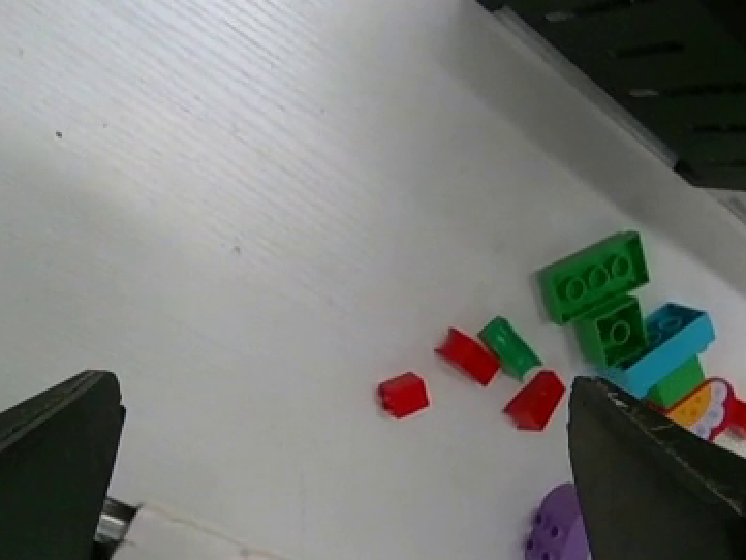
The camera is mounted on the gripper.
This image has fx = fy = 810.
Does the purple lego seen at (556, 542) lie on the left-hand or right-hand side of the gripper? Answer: Right
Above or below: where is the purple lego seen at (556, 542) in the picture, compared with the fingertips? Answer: Below
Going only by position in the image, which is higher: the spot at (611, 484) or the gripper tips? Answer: The gripper tips
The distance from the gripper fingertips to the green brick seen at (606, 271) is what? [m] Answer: Approximately 0.339 meters
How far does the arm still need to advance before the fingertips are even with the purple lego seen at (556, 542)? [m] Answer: Approximately 0.106 meters
